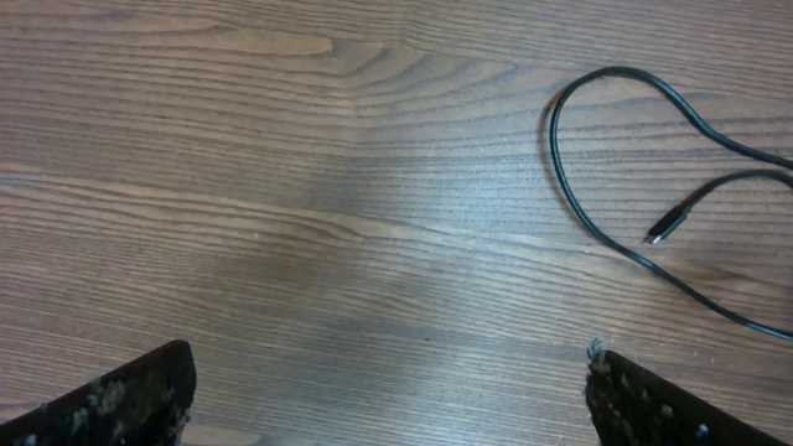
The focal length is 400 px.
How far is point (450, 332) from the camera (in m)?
0.28
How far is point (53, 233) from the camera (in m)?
0.29
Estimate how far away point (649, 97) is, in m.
0.28
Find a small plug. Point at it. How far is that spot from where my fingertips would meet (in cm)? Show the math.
Where the fingertips would meet: at (393, 366), depth ≈ 9.5 cm
Small plug: at (675, 216), depth ≈ 27.9 cm
Ahead = object depth − fingertip depth = 27.9 − 9.5 = 18.4 cm
Right of the fingertips ≈ 19.6 cm
Down from the fingertips ≈ -3.9 cm
Distance = √(ahead² + right² + down²) = √(18.4² + 19.6² + (-3.9)²) = 27.2 cm
